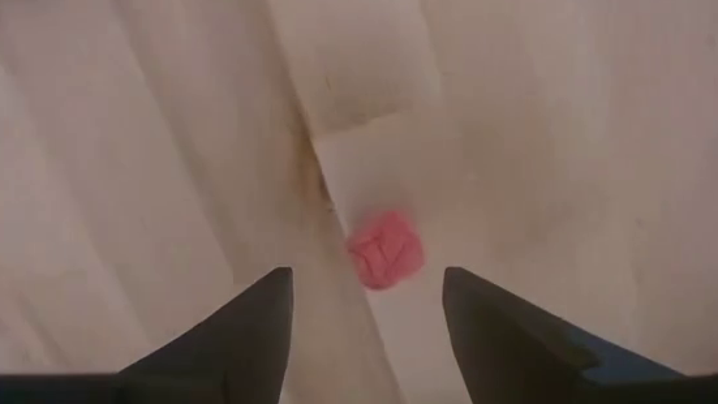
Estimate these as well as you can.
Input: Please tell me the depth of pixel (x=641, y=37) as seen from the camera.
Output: 5.5 in.
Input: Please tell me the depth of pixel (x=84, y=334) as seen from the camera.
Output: 7.1 in.
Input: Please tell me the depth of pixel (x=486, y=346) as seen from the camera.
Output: 3.3 in.
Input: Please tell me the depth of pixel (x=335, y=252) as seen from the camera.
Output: 6.5 in.
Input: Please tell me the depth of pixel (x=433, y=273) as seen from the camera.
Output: 6.6 in.
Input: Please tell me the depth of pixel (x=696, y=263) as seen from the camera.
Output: 6.4 in.
